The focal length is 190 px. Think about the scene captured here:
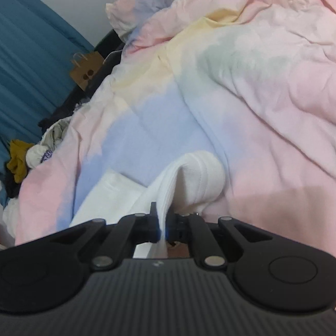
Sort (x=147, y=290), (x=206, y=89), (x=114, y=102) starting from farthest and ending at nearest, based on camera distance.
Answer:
(x=114, y=102)
(x=206, y=89)
(x=147, y=290)

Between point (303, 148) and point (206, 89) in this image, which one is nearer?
point (303, 148)

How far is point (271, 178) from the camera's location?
0.538 ft

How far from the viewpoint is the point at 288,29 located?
21.5 cm

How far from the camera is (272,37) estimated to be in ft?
0.738

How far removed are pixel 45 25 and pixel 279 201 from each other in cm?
219.6

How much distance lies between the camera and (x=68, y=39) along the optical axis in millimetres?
1448

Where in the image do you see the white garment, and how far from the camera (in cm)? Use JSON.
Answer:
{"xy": [197, 178], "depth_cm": 13.7}

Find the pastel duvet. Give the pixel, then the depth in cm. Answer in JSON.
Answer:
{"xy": [272, 116], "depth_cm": 18.0}

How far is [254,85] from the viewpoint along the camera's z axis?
8.05 inches

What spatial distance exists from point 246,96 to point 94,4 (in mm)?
1736

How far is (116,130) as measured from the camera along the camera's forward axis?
15.01 inches

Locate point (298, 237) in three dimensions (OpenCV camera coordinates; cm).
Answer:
(10.6, 5.6, 12.2)

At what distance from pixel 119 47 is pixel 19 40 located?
1.091 meters

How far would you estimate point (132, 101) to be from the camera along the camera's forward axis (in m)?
0.389

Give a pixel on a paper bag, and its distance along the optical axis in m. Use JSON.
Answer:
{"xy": [86, 70], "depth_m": 1.355}

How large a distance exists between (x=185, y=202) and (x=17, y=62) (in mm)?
1893

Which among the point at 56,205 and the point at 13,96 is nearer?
the point at 56,205

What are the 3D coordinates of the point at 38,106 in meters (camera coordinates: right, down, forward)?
(-1.123, -0.530, 1.333)

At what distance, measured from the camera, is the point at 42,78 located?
132.4 cm
